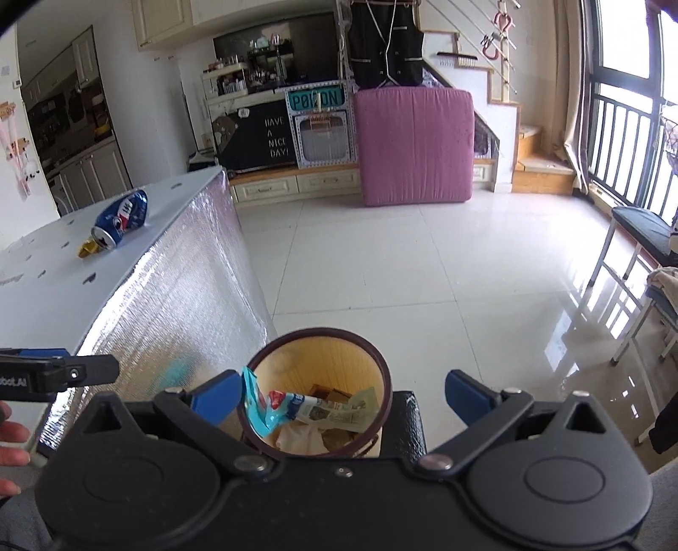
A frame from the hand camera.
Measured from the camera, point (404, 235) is 169 cm away.
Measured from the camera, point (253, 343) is 68 cm away.
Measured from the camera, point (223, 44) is 172 cm away.
